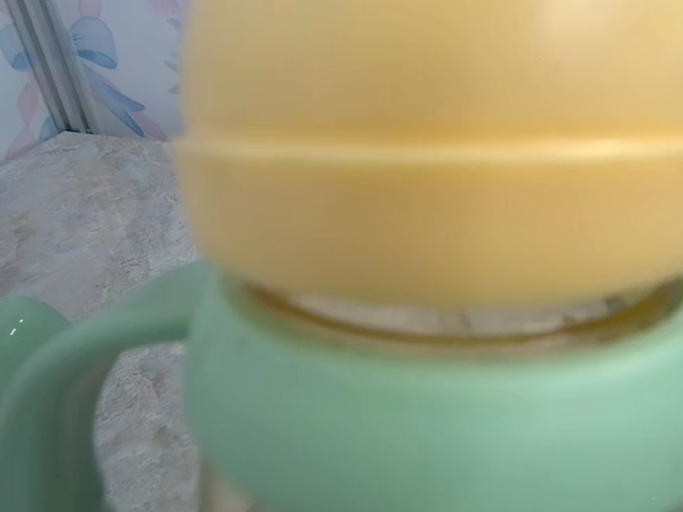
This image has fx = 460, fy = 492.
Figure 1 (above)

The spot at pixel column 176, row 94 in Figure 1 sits 695 millimeters from the camera.
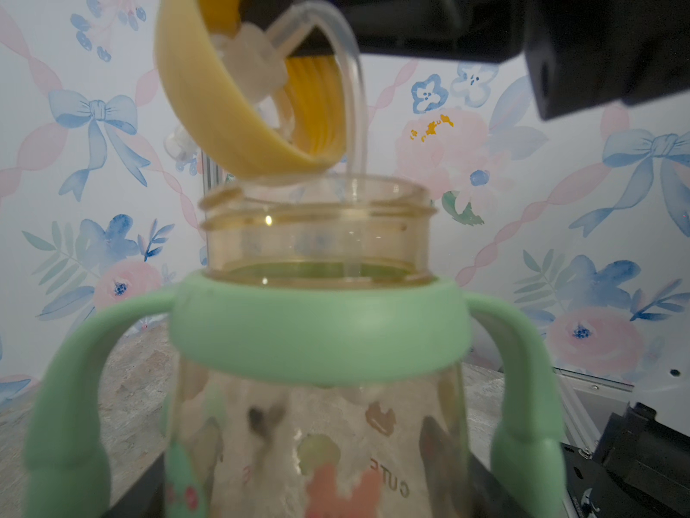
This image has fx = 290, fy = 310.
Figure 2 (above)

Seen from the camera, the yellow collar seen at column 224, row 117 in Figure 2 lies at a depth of 67 millimeters.
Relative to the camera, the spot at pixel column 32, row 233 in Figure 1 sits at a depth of 518 millimeters.
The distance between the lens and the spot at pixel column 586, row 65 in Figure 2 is 67 millimeters.
